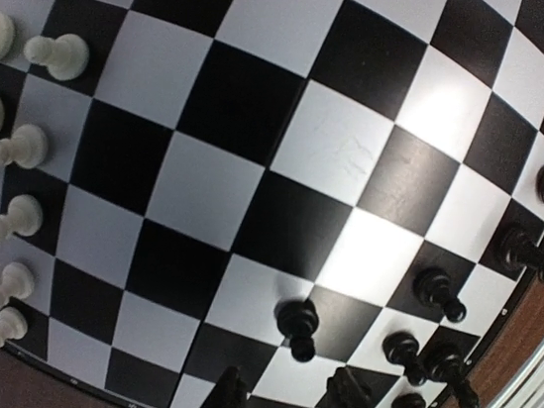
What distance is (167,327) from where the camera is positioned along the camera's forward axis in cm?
12.1

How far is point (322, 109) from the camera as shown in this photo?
103mm

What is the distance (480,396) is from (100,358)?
0.230 meters

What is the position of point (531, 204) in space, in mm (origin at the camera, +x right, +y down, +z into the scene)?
(113, 0, 115)

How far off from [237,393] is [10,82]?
130mm

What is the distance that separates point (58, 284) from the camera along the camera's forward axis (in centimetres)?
11.5

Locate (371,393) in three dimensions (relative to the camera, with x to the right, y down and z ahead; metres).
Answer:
(0.047, 0.090, 0.137)

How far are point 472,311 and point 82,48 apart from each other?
186 millimetres

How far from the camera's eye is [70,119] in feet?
0.324

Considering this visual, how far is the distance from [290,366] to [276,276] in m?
0.045

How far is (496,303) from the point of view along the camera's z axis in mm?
127

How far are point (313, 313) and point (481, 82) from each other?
0.107 metres

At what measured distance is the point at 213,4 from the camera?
92 millimetres

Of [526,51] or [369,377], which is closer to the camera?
[526,51]

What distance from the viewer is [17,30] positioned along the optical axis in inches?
3.46

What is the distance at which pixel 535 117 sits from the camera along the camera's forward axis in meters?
0.105

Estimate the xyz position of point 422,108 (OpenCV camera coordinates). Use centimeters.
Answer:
(5.1, -3.3, 10.3)

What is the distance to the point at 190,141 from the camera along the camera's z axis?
0.339 ft

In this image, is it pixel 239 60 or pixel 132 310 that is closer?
pixel 239 60

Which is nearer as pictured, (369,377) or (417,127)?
(417,127)

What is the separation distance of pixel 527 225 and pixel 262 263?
4.60 inches
